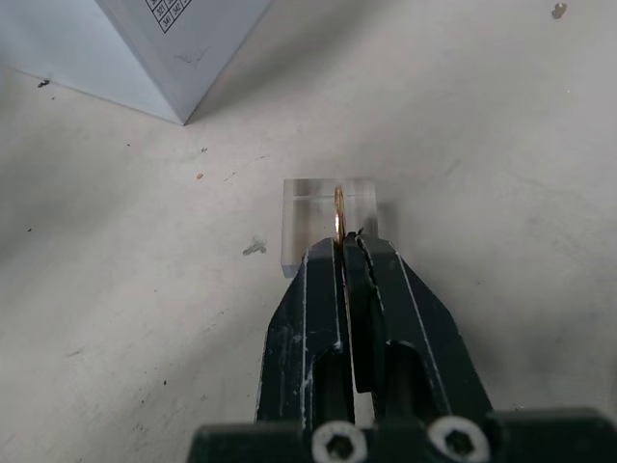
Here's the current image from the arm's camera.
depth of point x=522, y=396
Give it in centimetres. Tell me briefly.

The z-distance from the camera to point x=522, y=396 is 9.7 cm.

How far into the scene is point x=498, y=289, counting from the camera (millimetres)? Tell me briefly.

Along the camera's viewing axis, point x=498, y=289 is 109 mm out.

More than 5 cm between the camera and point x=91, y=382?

Yes

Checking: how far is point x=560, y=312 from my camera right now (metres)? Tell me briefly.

Point x=560, y=312 is at a depth of 0.105 m.

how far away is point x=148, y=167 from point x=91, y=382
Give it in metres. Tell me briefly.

distance from point x=91, y=382 to point x=148, y=167 is roughly 0.079 m

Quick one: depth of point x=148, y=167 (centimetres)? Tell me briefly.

The z-distance from the camera to point x=148, y=167 is 15.0 cm.

